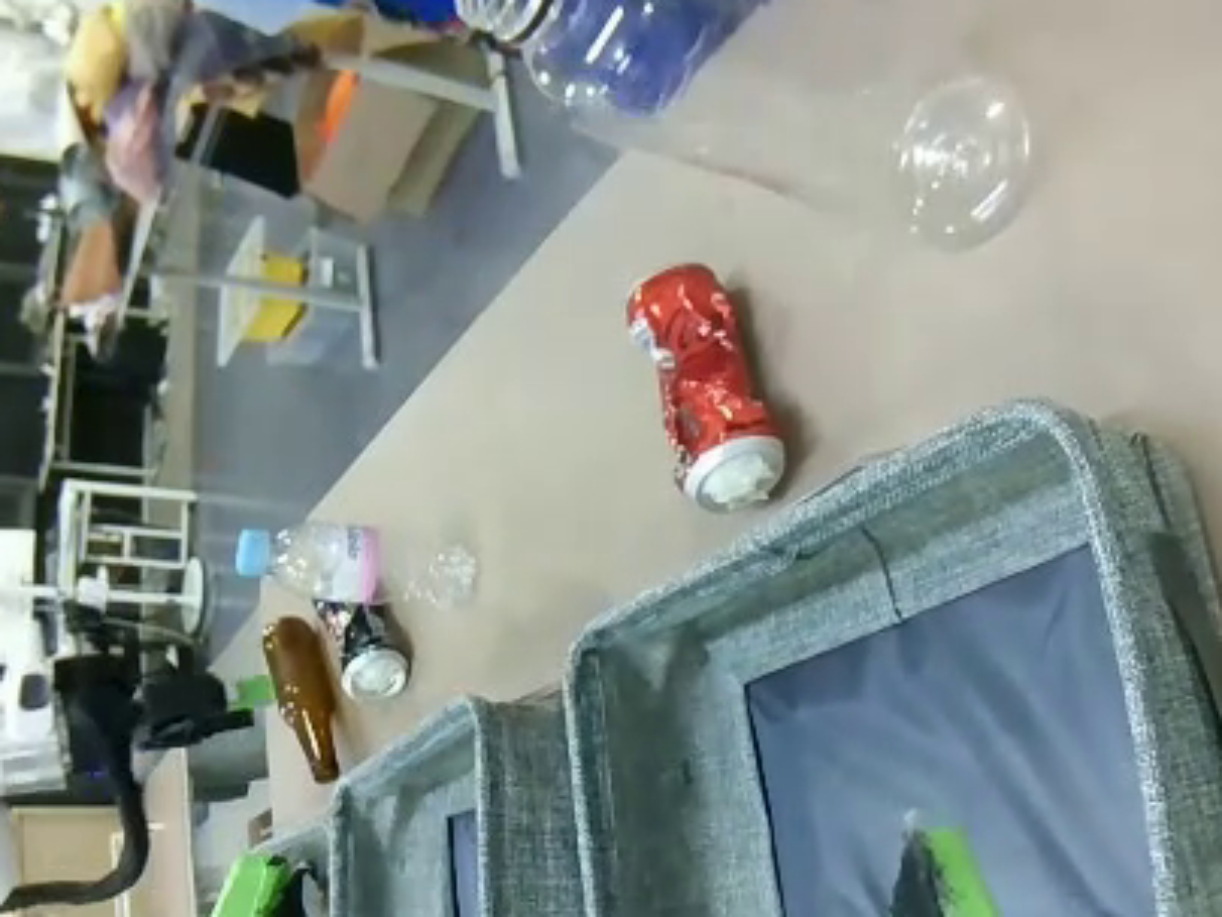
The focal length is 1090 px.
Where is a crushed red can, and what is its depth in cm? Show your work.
Position in the image: (721, 425)
Opposite edges: (664, 400), (748, 374)
Size in the image = √((748 − 664)² + (400 − 374)²) = 88 px
Actual size ≈ 4.3 cm
Distance from the camera = focal length × actual size / size in the image = 1090 × 4.3 / 88 = 53.3 cm
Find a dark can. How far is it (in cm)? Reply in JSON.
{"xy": [376, 667], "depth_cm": 89.9}
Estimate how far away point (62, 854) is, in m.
2.244
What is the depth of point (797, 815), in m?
0.484
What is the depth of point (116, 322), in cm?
253.3
